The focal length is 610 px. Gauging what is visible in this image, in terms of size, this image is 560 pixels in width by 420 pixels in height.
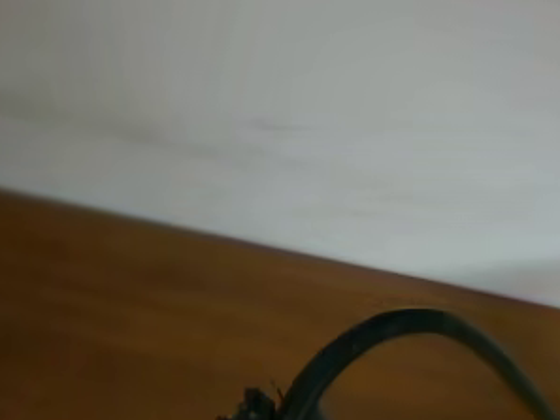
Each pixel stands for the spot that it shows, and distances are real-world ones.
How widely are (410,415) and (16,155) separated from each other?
0.48 m

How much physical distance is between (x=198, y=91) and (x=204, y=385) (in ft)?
0.88

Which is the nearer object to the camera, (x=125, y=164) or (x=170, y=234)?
(x=125, y=164)

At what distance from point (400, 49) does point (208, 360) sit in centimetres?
33.3

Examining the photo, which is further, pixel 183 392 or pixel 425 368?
pixel 425 368

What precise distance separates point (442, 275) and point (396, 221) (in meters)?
0.10

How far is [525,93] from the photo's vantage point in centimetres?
47.4

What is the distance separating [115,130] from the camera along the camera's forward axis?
0.59m

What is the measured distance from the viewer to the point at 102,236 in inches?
26.12

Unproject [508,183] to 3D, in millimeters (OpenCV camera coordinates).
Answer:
(207, -24, 549)

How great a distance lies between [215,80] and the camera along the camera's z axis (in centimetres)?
52.2

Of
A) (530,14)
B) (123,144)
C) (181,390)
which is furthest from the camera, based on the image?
(123,144)

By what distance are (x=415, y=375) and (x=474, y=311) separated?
11.1cm

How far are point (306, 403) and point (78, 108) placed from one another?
54.0 centimetres

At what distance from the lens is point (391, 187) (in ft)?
1.90

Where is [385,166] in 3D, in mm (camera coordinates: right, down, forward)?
(97, -40, 561)

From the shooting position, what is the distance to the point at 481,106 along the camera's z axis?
491 mm

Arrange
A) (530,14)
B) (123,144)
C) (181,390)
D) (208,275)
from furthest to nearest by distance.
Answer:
1. (208,275)
2. (123,144)
3. (181,390)
4. (530,14)

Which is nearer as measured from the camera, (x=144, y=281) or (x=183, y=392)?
(x=183, y=392)

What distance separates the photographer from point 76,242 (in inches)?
25.80

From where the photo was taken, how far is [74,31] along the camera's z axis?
0.51 m

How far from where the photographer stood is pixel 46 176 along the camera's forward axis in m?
0.66

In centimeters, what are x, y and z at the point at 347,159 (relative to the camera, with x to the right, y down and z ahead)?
(6.3, -4.7, 56.2)
